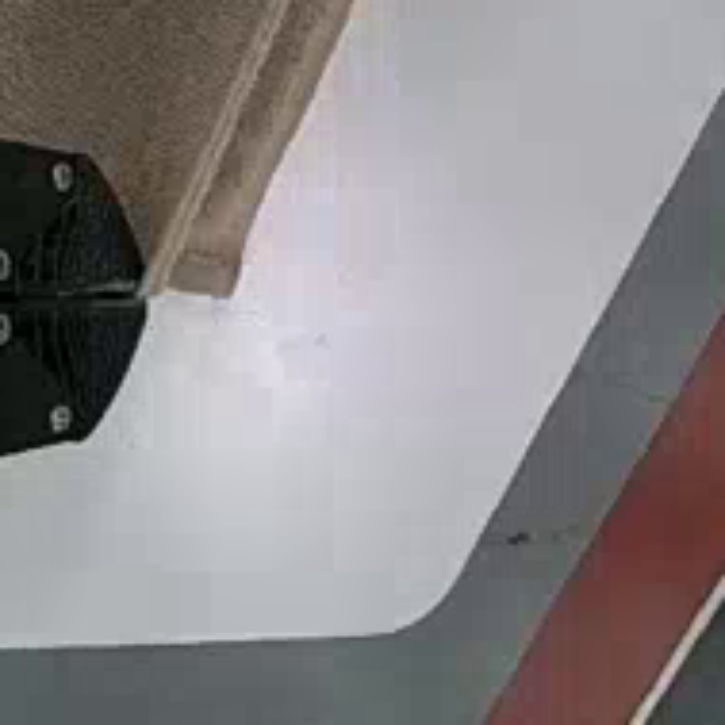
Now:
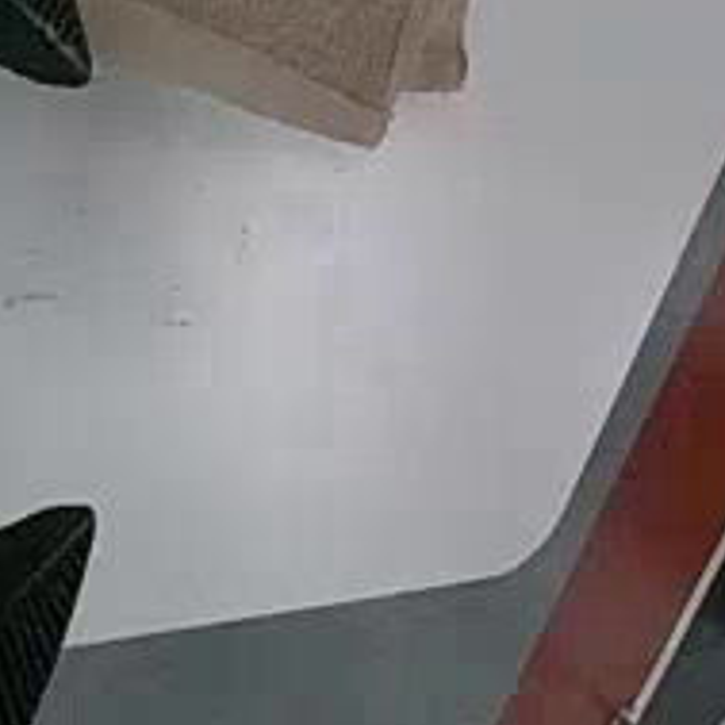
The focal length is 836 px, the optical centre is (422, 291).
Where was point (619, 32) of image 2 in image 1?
[525, 91]
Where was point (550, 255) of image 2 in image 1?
[443, 308]
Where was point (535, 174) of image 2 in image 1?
[427, 224]
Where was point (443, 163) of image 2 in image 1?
[323, 200]
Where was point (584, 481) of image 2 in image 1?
[544, 562]
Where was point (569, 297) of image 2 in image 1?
[464, 355]
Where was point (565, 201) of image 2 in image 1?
[461, 255]
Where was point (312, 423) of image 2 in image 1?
[165, 454]
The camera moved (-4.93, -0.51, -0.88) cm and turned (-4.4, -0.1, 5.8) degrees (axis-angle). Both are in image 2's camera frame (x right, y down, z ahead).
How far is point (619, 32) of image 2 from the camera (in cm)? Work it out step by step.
Same point in image 1: (525, 91)
Lens distortion: small
Without the rotation = (525, 91) rotated by (4.4, 0.1, -5.8) degrees = (504, 12)
Shift in x = 504 - 619 = -115 px
Pixels from centre = 504 - 422 = 82 px
Depth = (focal length * move right - pixels from centre * move ahead) / shift = (836 * (-4.93) - 82 * (-0.88)) / (-115) = (-4121.48 - (-72.16)) / (-115) = -4049.32 / (-115) = 35.2 cm
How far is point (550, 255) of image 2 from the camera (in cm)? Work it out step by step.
Same point in image 1: (443, 308)
Lens distortion: small
Without the rotation = (443, 308) rotated by (4.4, 0.1, -5.8) degrees = (443, 242)
Shift in x = 443 - 550 = -107 px
Pixels from centre = 443 - 422 = 21 px
Depth = (focal length * move right - pixels from centre * move ahead) / shift = (836 * (-4.93) - 21 * (-0.88)) / (-107) = (-4121.48 - (-18.48)) / (-107) = -4103 / (-107) = 38.3 cm
